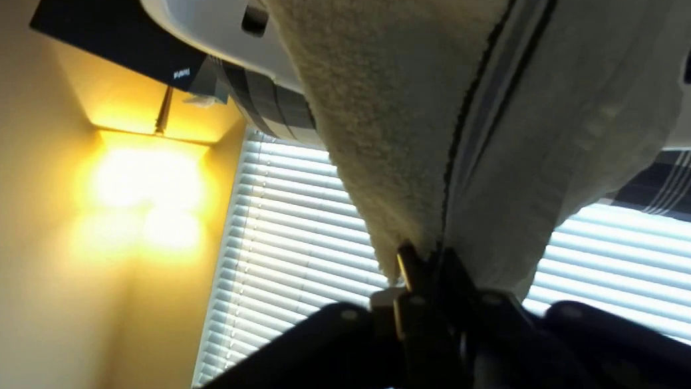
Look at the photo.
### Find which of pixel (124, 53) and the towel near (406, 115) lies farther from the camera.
pixel (124, 53)

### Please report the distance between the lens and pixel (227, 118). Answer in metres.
about 2.15 m

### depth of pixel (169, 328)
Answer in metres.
about 2.09 m

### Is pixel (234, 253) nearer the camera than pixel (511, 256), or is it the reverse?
pixel (511, 256)

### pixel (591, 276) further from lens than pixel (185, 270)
no

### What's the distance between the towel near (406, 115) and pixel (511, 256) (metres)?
about 0.06 m

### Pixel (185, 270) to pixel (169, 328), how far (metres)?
about 0.26 m

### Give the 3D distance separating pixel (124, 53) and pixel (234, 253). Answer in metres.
about 1.22 m

